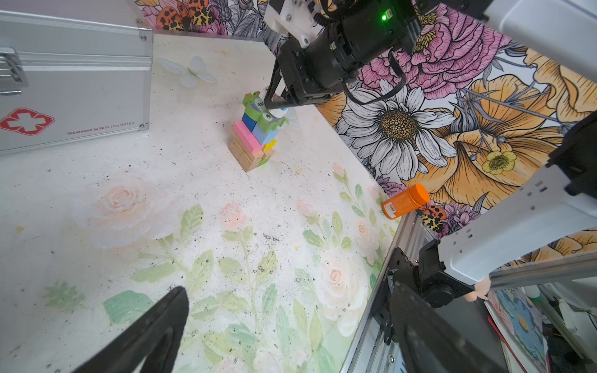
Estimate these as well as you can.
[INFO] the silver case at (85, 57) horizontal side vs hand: Left
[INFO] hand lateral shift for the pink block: Left: 6.2 cm
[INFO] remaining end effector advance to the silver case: 18.9 cm
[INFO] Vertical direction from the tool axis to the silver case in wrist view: Up
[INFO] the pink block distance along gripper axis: 29.9 cm
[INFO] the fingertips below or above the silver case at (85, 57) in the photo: Below
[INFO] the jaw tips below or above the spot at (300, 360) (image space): Above
